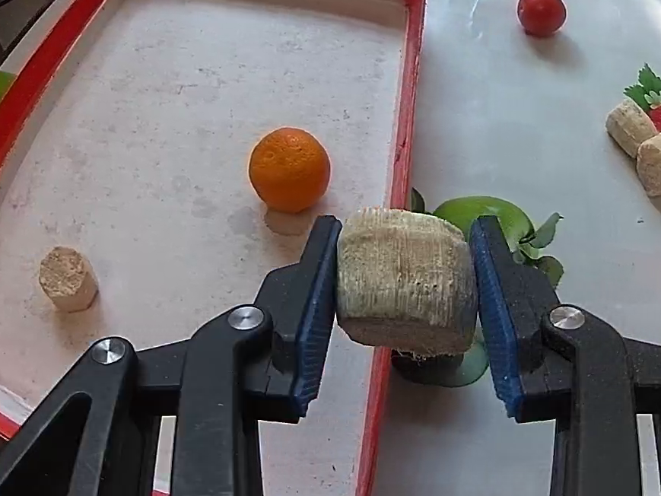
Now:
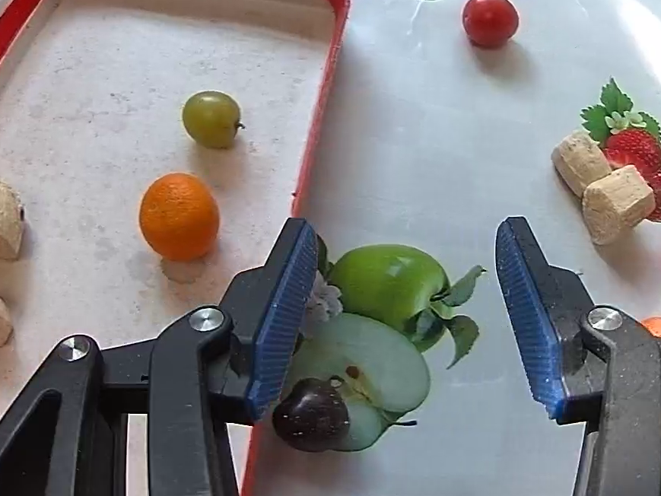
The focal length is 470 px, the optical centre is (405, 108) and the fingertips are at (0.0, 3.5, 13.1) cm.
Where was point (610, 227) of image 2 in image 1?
out of view
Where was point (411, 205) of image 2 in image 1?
[491, 163]
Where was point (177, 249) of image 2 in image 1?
[292, 197]
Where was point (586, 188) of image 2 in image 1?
[640, 146]
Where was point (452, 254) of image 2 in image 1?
[532, 203]
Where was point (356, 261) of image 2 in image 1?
[450, 211]
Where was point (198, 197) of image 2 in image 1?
[313, 146]
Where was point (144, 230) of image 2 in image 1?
[256, 180]
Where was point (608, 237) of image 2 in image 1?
out of view
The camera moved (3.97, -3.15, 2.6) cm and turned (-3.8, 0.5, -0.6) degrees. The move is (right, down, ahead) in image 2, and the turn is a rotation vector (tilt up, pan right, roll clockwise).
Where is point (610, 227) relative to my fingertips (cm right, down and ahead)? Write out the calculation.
Match in image 1: out of view, so can't triangulate
Depth by eye: about 19.9 cm
Right of the camera: about 9.6 cm
Down from the camera: about 5.5 cm
From the fingertips = (right, down, depth) - fingertips = (9.6, 5.5, 19.9) - (0.0, 3.5, 13.1) = (9.6, 2.0, 6.8) cm
Between the fingers? no
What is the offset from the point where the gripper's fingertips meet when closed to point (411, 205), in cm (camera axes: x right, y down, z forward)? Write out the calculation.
Match in image 1: (491, 163)
Lens distortion: small
Without the rotation = (491, 163) rotated by (3.8, -0.5, 0.6) degrees = (486, 132)
Shift in x = 486 - 411 = 75 px
Pixels from centre = 486 - 405 = 81 px
Depth = (focal length * move right - pixels from centre * move ahead) / shift = (470 * 3.97 - 81 * 2.6) / 75 = (1865.9 - 210.6) / 75 = 1655.3 / 75 = 22.1 cm
Right of the camera = (x - centre x) * depth / focal length = (411 - 405) * 22.1 / 470 = 0.3 cm
Down from the camera = (y - centre y) * depth / focal length = (205 - 108) * 22.1 / 470 = 4.6 cm
From the fingertips = (right, down, depth) - fingertips = (0.3, 4.6, 22.1) - (0.0, 3.5, 13.1) = (0.3, 1.1, 9.0) cm
Between the fingers? no
